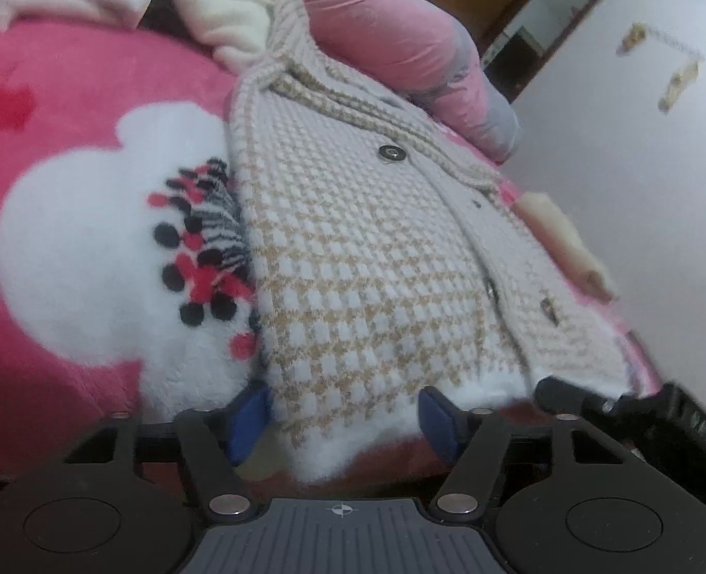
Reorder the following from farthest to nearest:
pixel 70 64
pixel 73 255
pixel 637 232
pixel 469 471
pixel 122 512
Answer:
pixel 637 232 > pixel 70 64 > pixel 73 255 > pixel 469 471 > pixel 122 512

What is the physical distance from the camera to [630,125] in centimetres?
135.9

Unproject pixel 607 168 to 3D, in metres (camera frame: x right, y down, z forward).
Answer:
(1.180, -0.560, 1.452)

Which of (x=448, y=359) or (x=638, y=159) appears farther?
(x=638, y=159)

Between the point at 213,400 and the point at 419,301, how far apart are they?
112 millimetres

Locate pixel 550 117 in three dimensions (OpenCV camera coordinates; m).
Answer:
(1.074, -0.931, 1.763)

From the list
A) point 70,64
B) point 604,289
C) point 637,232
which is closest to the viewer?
point 70,64

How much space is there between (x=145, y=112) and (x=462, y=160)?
1.565ft

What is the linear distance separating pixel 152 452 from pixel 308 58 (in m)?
0.431

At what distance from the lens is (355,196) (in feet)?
0.805

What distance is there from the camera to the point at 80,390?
0.107m

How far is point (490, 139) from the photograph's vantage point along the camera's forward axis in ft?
3.626

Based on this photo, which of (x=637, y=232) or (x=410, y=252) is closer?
(x=410, y=252)

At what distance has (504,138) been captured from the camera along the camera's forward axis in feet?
3.670

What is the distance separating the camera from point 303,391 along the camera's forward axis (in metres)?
0.144

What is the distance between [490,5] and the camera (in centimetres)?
211.1

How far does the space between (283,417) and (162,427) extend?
0.063 metres

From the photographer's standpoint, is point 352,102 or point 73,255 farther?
point 352,102

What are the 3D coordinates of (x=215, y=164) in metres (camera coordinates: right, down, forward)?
(-0.072, -0.065, 0.189)

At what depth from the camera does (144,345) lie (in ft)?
0.397

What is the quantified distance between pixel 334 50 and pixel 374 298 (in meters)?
0.752

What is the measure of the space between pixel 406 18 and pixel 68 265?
0.845 meters

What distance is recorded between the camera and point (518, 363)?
226 mm
